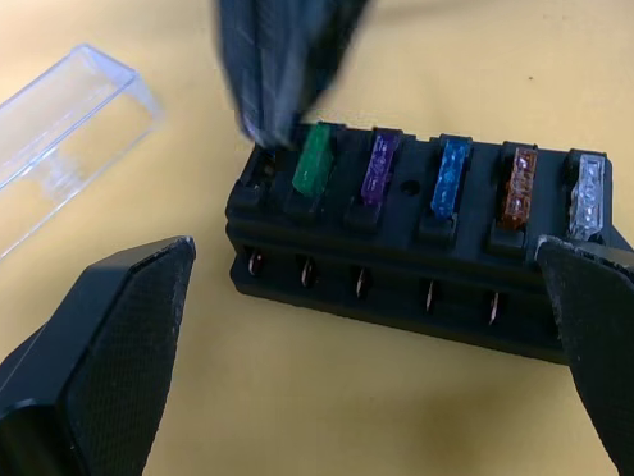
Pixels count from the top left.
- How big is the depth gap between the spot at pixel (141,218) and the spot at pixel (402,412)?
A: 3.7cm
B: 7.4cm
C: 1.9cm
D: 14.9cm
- A
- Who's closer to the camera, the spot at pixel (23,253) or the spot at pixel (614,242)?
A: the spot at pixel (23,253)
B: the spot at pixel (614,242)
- B
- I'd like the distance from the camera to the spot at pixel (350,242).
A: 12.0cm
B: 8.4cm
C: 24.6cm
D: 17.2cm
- A
